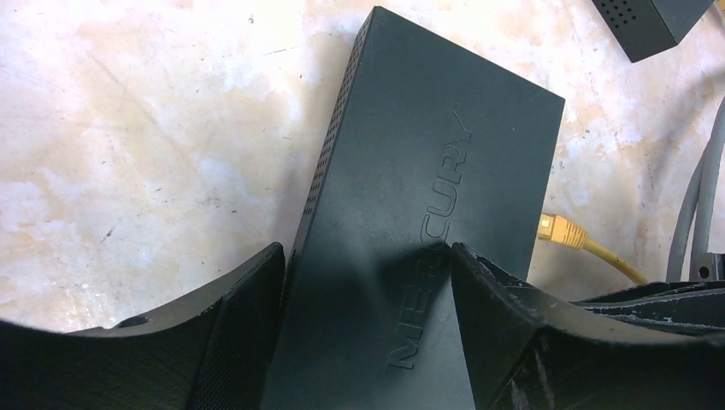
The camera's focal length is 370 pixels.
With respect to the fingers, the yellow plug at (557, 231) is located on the right.
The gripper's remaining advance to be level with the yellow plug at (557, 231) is 2 centimeters.
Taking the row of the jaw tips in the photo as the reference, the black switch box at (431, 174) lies above it.
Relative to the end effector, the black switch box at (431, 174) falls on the right.
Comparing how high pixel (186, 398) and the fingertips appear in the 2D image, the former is lower.
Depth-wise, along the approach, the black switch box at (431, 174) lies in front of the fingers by 2 centimeters.
